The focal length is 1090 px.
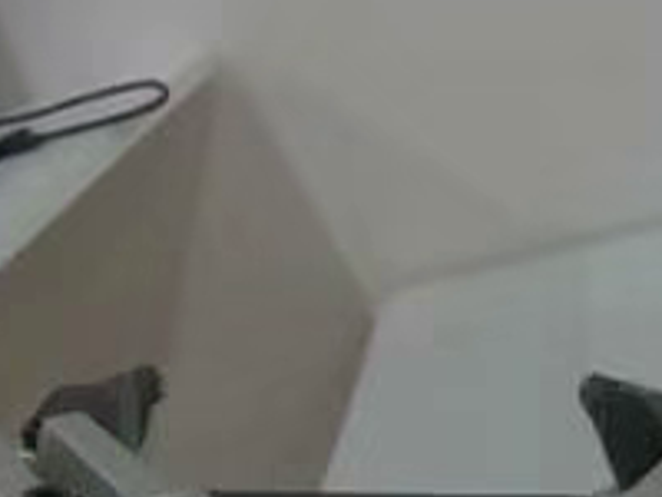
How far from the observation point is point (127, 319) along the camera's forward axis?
2.808 feet

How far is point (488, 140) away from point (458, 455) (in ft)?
0.787

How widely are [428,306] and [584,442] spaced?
20.7cm

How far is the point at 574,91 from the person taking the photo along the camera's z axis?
707 millimetres

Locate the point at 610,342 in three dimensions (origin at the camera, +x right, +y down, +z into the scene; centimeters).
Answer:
(15.7, 5.2, 62.1)

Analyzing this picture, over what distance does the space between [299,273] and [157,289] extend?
4.54 inches

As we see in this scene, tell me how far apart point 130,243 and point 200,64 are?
16.3 cm

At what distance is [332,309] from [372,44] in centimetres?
20.3

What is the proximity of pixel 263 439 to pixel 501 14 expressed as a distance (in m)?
0.383

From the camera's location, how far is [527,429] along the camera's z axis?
0.576 m

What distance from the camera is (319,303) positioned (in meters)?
0.812

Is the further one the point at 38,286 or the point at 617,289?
the point at 38,286

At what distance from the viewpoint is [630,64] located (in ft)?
2.272

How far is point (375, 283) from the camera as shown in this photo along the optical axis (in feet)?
2.606

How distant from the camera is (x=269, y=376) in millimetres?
848

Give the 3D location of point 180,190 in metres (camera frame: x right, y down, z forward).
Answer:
(-0.110, -0.043, 0.800)

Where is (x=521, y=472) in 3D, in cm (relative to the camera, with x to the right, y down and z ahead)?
(9.3, 10.8, 54.7)

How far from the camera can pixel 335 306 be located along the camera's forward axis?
0.811 metres

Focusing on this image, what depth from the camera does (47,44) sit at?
77.5cm
